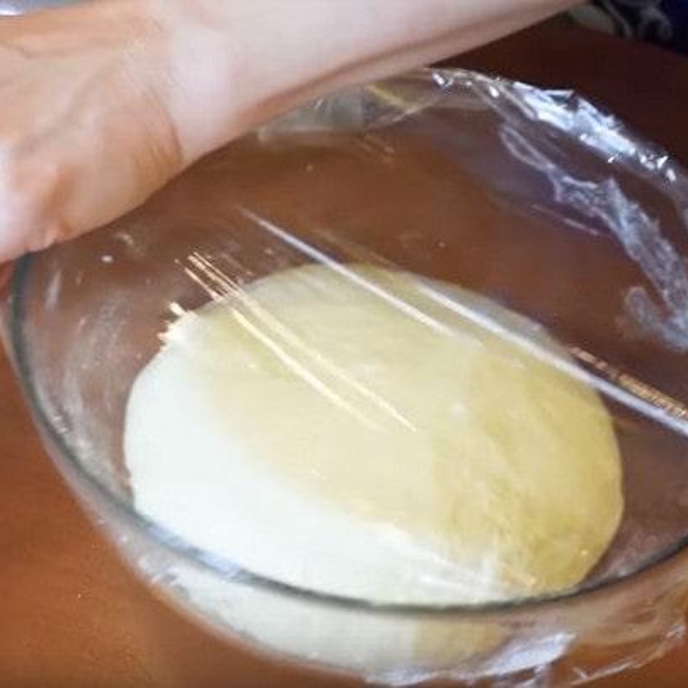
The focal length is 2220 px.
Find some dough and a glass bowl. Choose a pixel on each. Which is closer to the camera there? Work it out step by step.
Dough: pixel (372, 459), depth ≈ 63.9 cm
Glass bowl: pixel (471, 233), depth ≈ 74.2 cm
Depths: 63.9 < 74.2
Answer: dough
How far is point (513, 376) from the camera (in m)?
0.67
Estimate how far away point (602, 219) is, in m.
0.73
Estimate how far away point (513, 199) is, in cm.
74.0
